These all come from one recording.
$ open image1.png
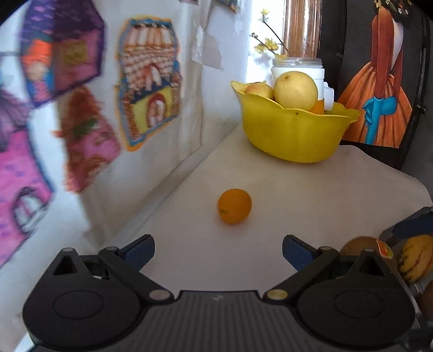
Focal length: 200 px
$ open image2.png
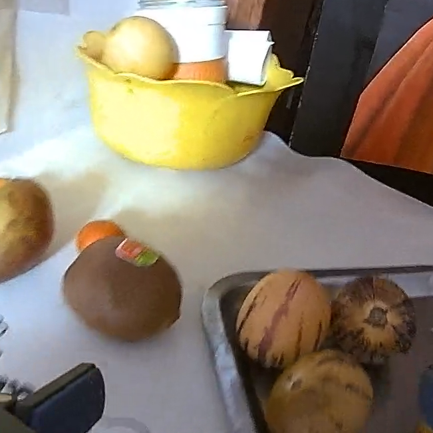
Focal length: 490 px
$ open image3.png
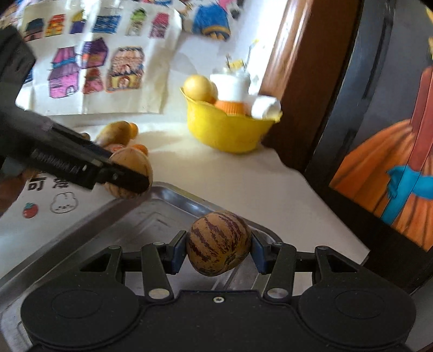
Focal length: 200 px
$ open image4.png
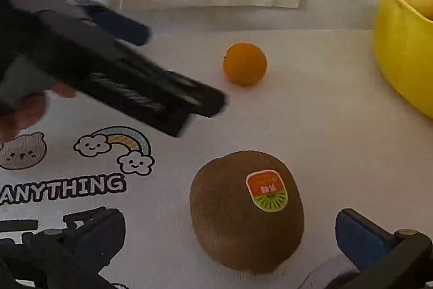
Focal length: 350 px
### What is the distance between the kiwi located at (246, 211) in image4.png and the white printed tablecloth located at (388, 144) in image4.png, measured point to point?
About 6.1 in.

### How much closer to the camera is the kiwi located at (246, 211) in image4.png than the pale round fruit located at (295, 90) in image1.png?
1.7 in.

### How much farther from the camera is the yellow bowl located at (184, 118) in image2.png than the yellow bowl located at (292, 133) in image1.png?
5.8 in.

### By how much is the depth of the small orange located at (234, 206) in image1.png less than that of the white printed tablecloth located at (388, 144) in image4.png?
2.7 in.

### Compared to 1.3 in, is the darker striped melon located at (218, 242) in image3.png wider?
Yes.

